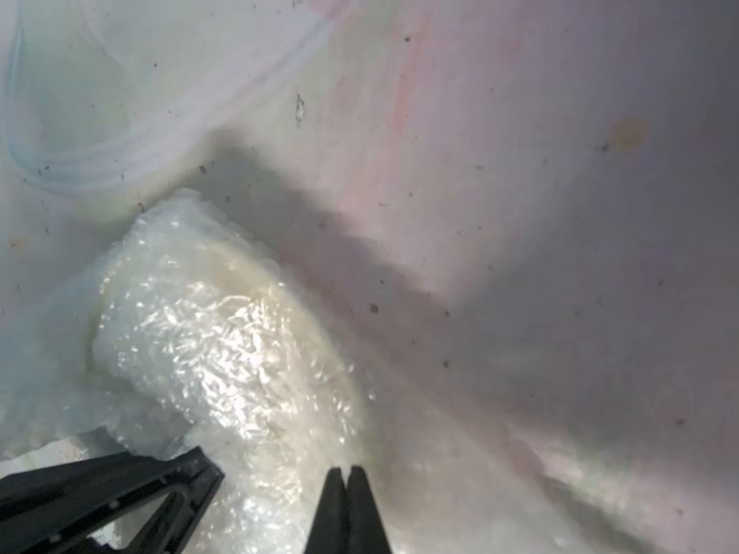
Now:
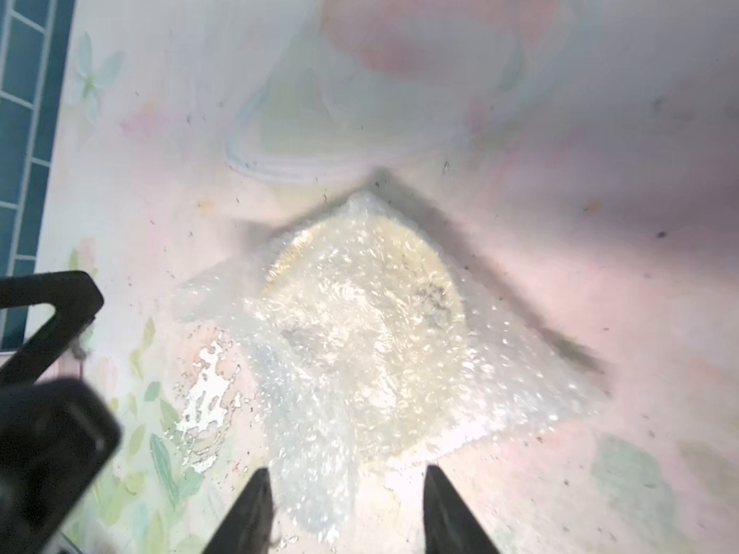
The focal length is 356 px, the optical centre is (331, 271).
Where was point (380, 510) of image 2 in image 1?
out of view
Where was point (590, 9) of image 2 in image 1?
out of view
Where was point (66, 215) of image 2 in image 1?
out of view
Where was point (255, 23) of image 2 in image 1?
out of view
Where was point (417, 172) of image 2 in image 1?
[255, 132]
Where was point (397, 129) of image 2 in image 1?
[207, 52]
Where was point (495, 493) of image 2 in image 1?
out of view
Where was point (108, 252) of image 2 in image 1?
out of view
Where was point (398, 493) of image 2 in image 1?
out of view
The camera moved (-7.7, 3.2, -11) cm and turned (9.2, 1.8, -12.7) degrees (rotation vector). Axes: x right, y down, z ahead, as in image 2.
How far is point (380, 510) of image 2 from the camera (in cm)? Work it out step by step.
In image 1: out of view, so can't triangulate
Depth by eye ≈ 23.4 cm
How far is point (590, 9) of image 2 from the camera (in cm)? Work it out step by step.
In image 1: out of view, so can't triangulate
Depth by eye ≈ 19.5 cm
